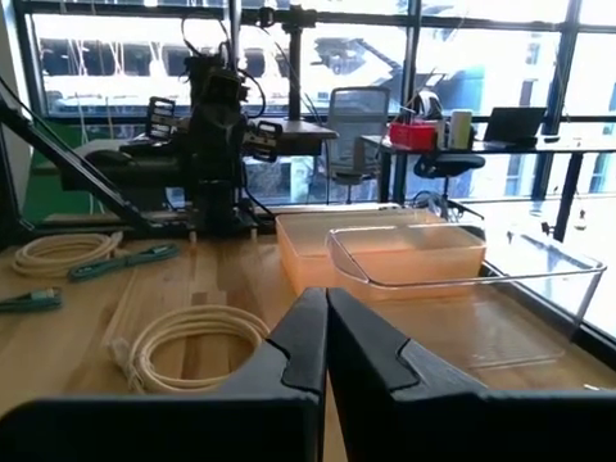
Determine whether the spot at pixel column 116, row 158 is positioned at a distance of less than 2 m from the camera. yes
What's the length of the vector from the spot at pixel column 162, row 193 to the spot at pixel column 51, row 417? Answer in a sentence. The 3D distance between the spot at pixel column 162, row 193 and the spot at pixel column 51, row 417 comes to 1.133 m.
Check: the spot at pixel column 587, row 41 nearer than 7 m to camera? yes
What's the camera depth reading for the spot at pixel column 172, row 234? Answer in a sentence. The distance from the camera to the spot at pixel column 172, row 234 is 0.739 m.
